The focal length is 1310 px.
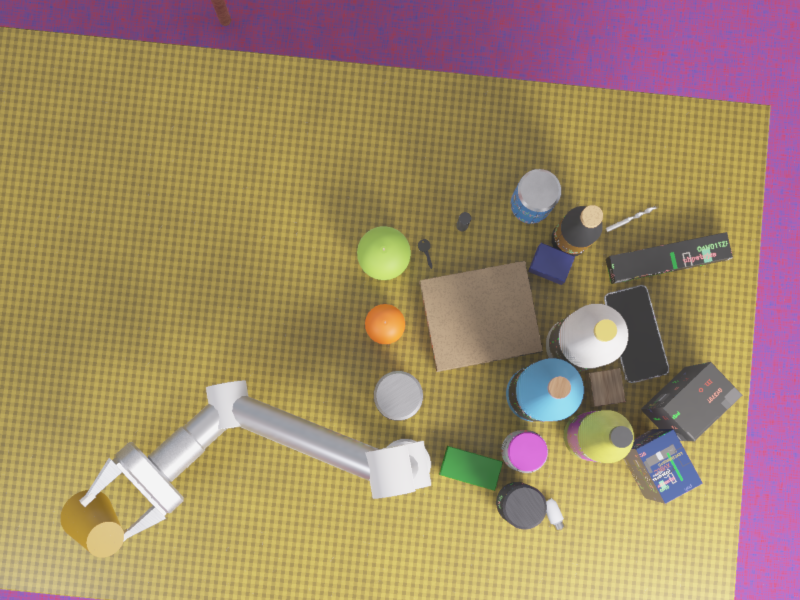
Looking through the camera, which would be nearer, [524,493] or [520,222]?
[524,493]

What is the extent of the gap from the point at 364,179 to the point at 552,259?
1.080 ft

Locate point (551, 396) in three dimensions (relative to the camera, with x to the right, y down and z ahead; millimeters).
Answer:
(207, 132, 1783)

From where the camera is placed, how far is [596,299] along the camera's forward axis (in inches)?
82.44

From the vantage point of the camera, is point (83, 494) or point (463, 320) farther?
point (463, 320)

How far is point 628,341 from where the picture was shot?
81.88 inches

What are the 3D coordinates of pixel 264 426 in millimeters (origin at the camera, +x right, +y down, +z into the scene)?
(-196, 183, 1889)

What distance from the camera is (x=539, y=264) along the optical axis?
205.3 centimetres

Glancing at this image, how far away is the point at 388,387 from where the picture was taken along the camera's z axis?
1966 mm

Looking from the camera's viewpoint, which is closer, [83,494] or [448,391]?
[83,494]

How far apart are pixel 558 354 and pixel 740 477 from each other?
1.219 ft

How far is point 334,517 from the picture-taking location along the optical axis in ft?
6.740

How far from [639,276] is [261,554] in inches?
29.04

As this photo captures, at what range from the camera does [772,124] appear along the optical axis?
3013mm

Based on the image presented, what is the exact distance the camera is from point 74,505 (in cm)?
188.8

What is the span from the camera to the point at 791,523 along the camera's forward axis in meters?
2.923

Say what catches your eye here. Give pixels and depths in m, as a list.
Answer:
- plug [554, 515]: 2.038 m
- box [692, 401]: 1.913 m

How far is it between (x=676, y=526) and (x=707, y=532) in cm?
5.0
